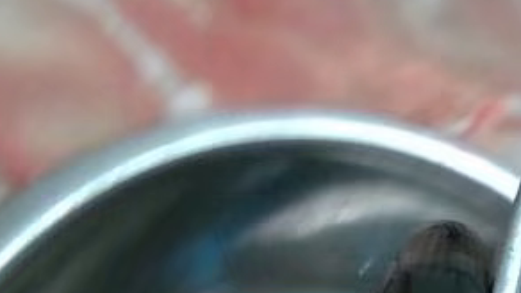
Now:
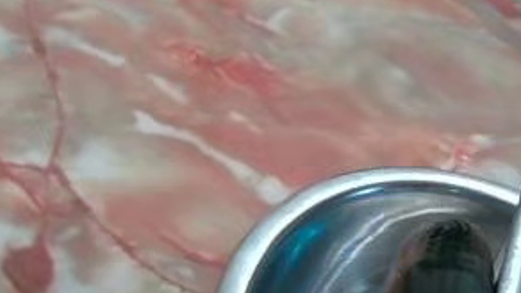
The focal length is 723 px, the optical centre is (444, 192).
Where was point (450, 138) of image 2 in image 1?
[473, 92]
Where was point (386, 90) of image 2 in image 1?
[408, 10]
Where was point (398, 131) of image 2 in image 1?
[406, 66]
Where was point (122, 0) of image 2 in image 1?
out of view
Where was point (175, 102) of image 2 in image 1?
out of view
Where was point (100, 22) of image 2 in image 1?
out of view
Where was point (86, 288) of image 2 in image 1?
out of view
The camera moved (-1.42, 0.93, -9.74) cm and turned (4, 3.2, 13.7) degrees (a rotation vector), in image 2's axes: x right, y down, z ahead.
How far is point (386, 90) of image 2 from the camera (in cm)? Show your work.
Match in image 1: (408, 10)
Lens distortion: small
Without the rotation = (408, 10) rotated by (-4, -3.2, -13.7) degrees = (333, 80)
Shift in x = 333 − 386 = -53 px
Pixels from centre = 333 − 444 = -111 px
Depth = (focal length × move right − pixels from centre × move ahead) / shift = (723 × (-1.42) − (-111) × (-9.74)) / (-53) = (-1026.66 − 1081.14) / (-53) = -2107.8 / (-53) = 39.8 cm
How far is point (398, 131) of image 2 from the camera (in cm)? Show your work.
Match in image 1: (406, 66)
Lens distortion: small
Without the rotation = (406, 66) rotated by (-4, -3.2, -13.7) degrees = (344, 134)
Shift in x = 344 − 398 = -54 px
Pixels from centre = 344 − 444 = -100 px
Depth = (focal length × move right − pixels from centre × move ahead) / shift = (723 × (-1.42) − (-100) × (-9.74)) / (-54) = (-1026.66 − 974) / (-54) = -2000.66 / (-54) = 37.0 cm
